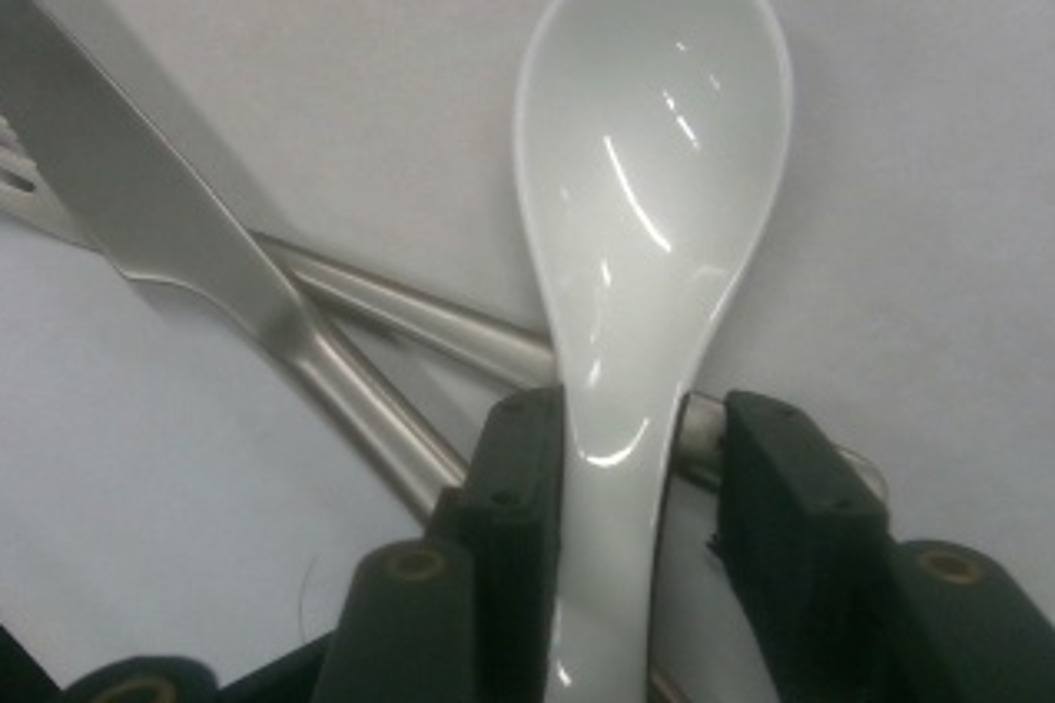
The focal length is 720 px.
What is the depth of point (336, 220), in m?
0.129
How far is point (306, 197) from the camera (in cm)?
13.0
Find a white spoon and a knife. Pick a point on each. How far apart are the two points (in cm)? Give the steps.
White spoon: pixel (651, 114), depth ≈ 10.2 cm
Knife: pixel (150, 210), depth ≈ 12.7 cm
Difference in the image plane ≈ 8.7 cm
Depth difference = 12.7 − 10.2 = 2.5 cm
Total distance = √(difference in the image plane² + depth difference²) = √(8.7² + 2.5²) = 9.1 cm
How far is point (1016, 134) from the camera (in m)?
0.119
